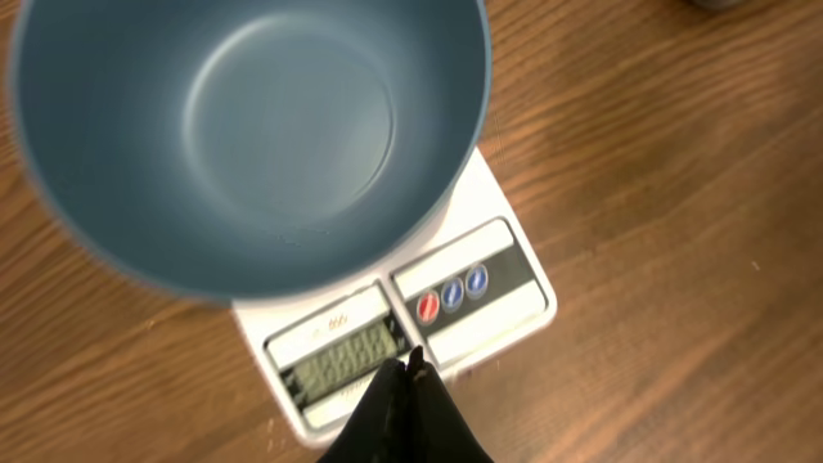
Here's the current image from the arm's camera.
What's the end-to-end length of the display?
=> At full length, the display measures close to 5.1 cm.
Depth to the display, please.
=> The z-distance from the camera to the display is 21.3 cm.
The display: how wide?
=> Measured across, the display comes to 1.9 cm.
Find the real distance, not the image one, between the scale at (455, 296) and the display at (350, 358).
=> The display at (350, 358) lies at a distance from the scale at (455, 296) of about 6.2 cm.
